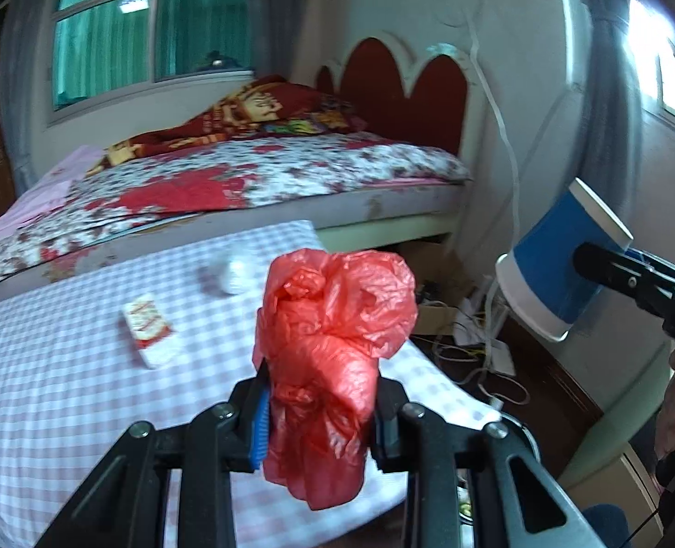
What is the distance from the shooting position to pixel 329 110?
1.33 metres

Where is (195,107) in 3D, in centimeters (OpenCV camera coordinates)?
(-93.9, -115.6, 150.6)

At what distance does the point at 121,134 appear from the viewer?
1.31 metres

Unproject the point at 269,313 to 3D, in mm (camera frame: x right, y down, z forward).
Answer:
(-24, 14, 98)

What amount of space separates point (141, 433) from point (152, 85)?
7.106ft

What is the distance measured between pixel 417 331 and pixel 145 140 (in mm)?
1527

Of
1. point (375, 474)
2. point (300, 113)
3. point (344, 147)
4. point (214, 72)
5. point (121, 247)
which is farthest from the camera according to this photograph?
point (214, 72)

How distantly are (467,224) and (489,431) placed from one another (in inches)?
44.73

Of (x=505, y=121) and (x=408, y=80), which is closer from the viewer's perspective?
(x=505, y=121)

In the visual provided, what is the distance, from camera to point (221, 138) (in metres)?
1.19

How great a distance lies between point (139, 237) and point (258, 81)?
1.44 meters

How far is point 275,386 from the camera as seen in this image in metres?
0.09

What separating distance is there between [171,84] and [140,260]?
171.0cm

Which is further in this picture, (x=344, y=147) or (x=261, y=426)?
(x=344, y=147)

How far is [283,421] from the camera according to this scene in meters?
0.09

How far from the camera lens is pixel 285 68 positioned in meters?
1.62

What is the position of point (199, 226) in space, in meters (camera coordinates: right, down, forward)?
(-0.306, -0.109, 0.573)

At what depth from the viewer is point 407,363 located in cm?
31.0

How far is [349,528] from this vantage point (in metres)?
0.17

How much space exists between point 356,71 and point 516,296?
165.2cm

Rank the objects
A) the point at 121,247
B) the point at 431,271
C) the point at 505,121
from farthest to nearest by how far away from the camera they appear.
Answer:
the point at 431,271, the point at 505,121, the point at 121,247

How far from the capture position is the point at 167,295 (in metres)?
0.39

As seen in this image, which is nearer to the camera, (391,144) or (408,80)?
(391,144)
